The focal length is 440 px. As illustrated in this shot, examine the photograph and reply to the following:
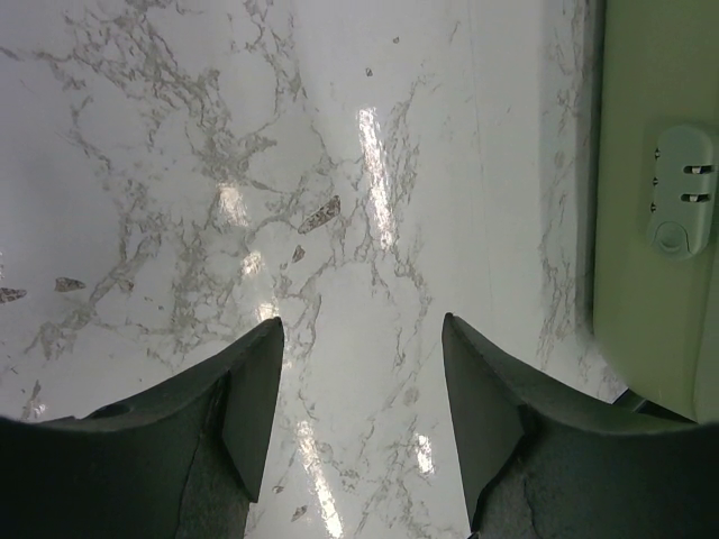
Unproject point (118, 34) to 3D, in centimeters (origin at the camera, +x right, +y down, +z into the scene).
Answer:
(-8.5, -8.2, 15.0)

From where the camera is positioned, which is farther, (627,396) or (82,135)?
(627,396)

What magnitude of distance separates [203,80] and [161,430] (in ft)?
0.483

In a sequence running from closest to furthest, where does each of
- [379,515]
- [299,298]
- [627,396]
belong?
[299,298], [379,515], [627,396]

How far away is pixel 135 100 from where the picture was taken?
157mm

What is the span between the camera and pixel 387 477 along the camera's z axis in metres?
0.284

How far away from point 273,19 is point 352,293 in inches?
5.14

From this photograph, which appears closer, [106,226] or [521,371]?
[521,371]

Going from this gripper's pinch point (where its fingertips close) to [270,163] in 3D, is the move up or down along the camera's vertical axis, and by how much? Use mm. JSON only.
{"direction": "up", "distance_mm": 65}

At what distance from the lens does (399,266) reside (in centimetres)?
24.8

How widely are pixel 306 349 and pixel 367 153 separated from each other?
0.104 m

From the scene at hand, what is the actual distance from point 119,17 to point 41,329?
0.371 feet

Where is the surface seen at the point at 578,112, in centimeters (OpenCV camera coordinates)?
(15.1, -11.3, 31.1)

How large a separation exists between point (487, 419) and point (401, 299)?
16.1cm

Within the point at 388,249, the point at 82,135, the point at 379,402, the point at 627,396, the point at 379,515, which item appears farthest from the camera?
the point at 627,396

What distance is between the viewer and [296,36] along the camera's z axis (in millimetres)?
185

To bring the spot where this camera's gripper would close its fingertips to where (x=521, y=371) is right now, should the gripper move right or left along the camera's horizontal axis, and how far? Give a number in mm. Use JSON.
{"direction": "right", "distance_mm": 36}

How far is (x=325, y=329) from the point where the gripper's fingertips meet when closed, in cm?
8.3

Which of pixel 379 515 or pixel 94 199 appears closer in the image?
pixel 94 199

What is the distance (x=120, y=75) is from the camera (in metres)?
0.153

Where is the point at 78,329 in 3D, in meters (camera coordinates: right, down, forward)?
(-0.108, 0.022, 0.163)

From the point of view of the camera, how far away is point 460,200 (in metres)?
0.263

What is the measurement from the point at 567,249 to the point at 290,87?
254 mm

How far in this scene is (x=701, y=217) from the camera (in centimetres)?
24.6

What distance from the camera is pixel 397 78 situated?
0.218 meters

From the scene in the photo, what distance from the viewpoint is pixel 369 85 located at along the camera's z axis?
210 mm

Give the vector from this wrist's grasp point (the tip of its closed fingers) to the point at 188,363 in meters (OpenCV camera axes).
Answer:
(-0.076, 0.022, 0.042)
